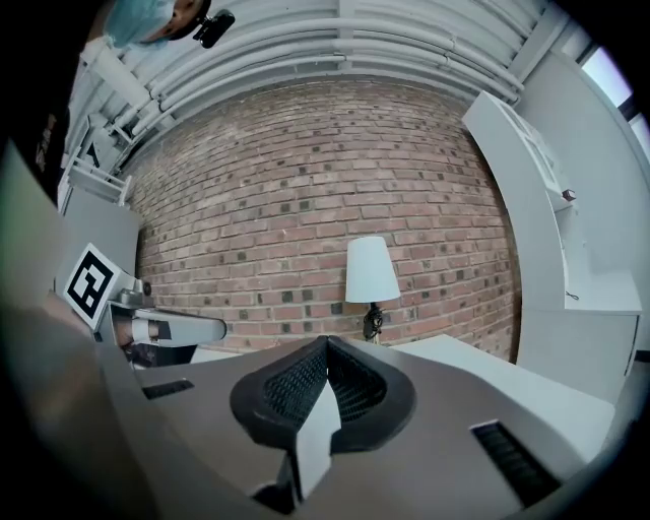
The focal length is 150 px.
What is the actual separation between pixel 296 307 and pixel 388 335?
14.35 inches

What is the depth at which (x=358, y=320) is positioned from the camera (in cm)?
53.4

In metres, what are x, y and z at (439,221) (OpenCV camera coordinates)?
(0.484, -0.162, 0.568)

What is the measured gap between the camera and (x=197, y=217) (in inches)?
24.35

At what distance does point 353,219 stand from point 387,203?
16.2 centimetres

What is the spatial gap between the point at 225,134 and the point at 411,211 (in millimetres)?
1142

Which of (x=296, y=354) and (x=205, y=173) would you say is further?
(x=205, y=173)

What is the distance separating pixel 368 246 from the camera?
15.94 inches

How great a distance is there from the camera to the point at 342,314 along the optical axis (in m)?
0.539

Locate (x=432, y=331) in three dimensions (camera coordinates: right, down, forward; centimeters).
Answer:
(42.1, 29.1, 51.3)

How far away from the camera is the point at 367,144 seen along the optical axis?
2.065 feet

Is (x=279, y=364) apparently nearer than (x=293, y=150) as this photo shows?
Yes

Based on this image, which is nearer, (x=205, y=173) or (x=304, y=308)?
(x=304, y=308)

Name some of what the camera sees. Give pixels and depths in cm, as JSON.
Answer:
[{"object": "lamp", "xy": [371, 276], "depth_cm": 38.6}]

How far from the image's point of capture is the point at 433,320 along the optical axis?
20.44 inches

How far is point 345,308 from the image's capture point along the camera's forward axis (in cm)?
54.2

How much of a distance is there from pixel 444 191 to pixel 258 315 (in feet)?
3.224

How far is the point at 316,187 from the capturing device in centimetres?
60.6
